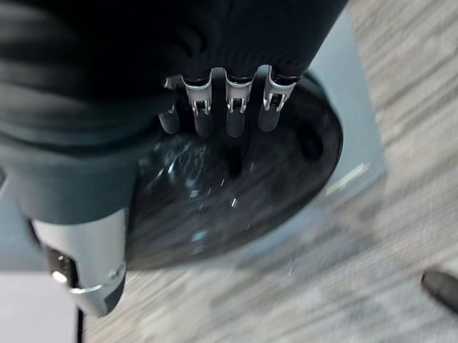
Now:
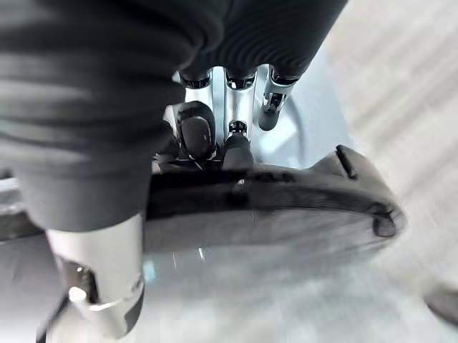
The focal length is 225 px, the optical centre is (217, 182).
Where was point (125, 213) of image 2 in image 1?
on the gripper
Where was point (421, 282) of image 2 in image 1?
[418, 265]
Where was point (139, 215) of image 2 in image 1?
on the gripper
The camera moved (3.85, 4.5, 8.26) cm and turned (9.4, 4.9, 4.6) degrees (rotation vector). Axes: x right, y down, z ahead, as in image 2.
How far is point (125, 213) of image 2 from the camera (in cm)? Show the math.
Match in image 1: it moves with the camera, so can't triangulate
Estimated depth ≈ 6.4 cm
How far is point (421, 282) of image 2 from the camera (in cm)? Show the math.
Match in image 1: (418, 265)
Lens distortion: small
With the camera's turn undone = (418, 265) rotated by (-9.4, -4.9, -4.6) degrees = (405, 286)
Shift in x = 405 − 421 = -16 px
Pixels from centre = 405 − 217 = 188 px
Depth = (focal length × move right − pixels from centre × move ahead) ÷ shift = (225 × 3.85 − 188 × 8.26) ÷ (-16) = (866.25 − 1552.88) ÷ (-16) = -686.63 ÷ (-16) = 42.9 cm
